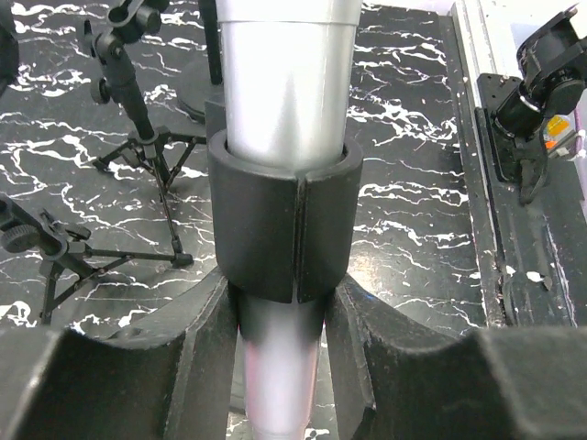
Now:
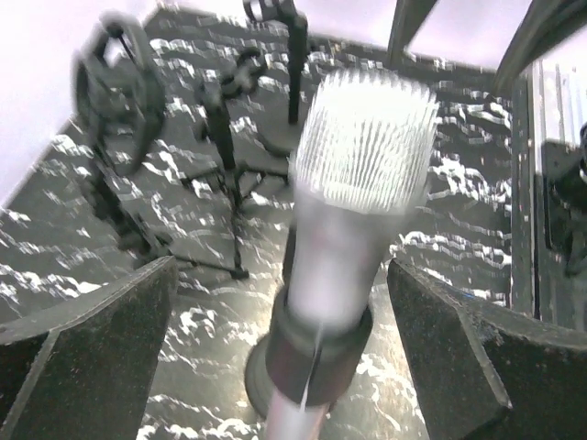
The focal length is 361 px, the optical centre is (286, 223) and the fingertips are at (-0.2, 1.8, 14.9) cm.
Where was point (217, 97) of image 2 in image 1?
[111, 38]
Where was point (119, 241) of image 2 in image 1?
[4, 239]
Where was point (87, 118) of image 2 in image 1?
out of view
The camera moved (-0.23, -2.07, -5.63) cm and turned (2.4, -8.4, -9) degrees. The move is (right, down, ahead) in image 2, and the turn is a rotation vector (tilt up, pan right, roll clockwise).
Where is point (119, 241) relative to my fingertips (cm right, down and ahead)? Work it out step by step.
Match in image 1: (4, 239)
Lens distortion: small
Corrected for the turn = (4, 239) rotated by (-2.4, 8.4, 9) degrees = (80, 216)
Disparity in x = 80 - 119 = -39 px
Pixels from centre = 80 - 286 = -206 px
Depth = (focal length × move right - pixels from centre × move ahead) / disparity = (361 × (-0.23) - (-206) × (-5.63)) / (-39) = (-83.03 - 1159.78) / (-39) = -1242.81 / (-39) = 31.9 cm
Right of the camera ≈ -14.9 cm
Down from the camera ≈ 1.6 cm
Offset = (right, down, depth) - fingertips = (-14.9, 1.6, 31.9) - (-0.2, 1.8, 14.9) = (-14.7, -0.2, 17.0) cm
Between the fingers? no
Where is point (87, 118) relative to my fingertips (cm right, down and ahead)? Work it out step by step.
Match in image 1: out of view, so can't triangulate
Depth by eye ≈ 22.0 cm
Right of the camera ≈ -12.3 cm
Down from the camera ≈ -6.5 cm
Offset = (right, down, depth) - fingertips = (-12.3, -6.5, 22.0) - (-0.2, 1.8, 14.9) = (-12.1, -8.3, 7.1) cm
Between the fingers? no
